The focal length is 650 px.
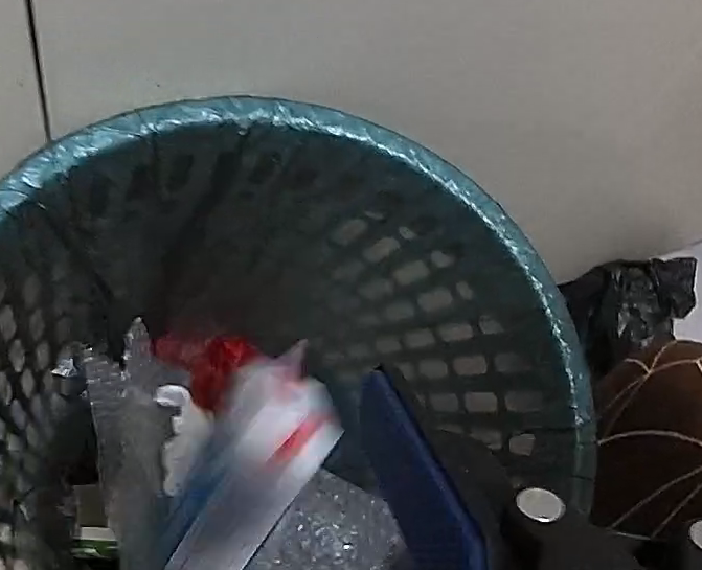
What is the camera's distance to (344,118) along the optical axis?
0.27m

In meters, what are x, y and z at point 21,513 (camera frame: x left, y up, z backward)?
(0.150, -0.114, -0.266)

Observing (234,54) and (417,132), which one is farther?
(417,132)

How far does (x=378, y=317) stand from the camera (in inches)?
13.94

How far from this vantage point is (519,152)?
0.40 meters

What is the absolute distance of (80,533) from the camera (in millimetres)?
302

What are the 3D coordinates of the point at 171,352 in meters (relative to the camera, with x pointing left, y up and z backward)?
(0.115, -0.045, -0.405)

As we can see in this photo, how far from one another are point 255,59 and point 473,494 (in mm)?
203

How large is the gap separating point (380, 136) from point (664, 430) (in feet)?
0.70

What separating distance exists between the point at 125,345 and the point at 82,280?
8.3 centimetres

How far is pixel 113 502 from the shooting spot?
1.058ft

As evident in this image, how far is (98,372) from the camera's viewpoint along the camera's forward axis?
0.35m

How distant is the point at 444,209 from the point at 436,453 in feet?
0.65

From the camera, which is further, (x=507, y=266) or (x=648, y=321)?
(x=648, y=321)

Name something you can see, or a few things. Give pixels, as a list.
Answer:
- round mesh wastebasket [227, 436]

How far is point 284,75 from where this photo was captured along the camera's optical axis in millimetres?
259

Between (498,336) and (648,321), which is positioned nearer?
(498,336)

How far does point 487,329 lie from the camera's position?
304mm
